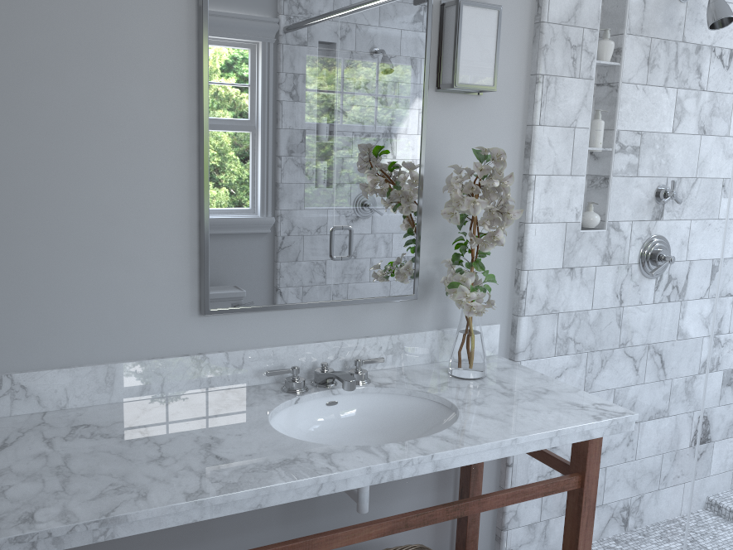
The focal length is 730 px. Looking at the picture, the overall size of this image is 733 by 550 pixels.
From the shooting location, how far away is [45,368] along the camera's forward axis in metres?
1.87

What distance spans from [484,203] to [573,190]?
138 inches

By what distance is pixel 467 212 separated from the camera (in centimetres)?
213

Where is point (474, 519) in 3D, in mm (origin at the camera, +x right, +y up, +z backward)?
(372, -845, -2520)

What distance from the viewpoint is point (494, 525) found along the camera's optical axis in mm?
2708

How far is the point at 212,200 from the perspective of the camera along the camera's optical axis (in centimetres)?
197

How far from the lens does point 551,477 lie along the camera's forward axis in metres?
4.73

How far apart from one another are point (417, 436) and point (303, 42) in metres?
1.14

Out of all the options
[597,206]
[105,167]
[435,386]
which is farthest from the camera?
[597,206]

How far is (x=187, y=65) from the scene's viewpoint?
1.91 m

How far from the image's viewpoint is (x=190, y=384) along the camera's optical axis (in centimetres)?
204

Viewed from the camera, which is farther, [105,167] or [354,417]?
[354,417]

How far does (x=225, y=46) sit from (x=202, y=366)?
2.83ft

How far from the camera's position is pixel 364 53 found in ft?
6.94

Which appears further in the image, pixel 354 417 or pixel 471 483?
pixel 471 483

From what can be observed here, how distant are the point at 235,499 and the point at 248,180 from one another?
0.89 meters

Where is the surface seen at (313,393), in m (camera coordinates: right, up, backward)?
(-0.15, -0.34, -2.09)

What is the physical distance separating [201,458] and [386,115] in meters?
1.12

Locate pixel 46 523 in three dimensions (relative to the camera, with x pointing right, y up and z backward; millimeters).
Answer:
(-583, -453, -1330)

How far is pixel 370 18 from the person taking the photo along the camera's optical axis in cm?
211

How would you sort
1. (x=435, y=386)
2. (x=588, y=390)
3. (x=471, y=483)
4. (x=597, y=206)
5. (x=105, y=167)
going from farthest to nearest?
1. (x=597, y=206)
2. (x=588, y=390)
3. (x=471, y=483)
4. (x=435, y=386)
5. (x=105, y=167)

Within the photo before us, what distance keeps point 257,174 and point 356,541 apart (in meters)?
0.99

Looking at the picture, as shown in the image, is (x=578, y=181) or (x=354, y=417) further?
(x=578, y=181)
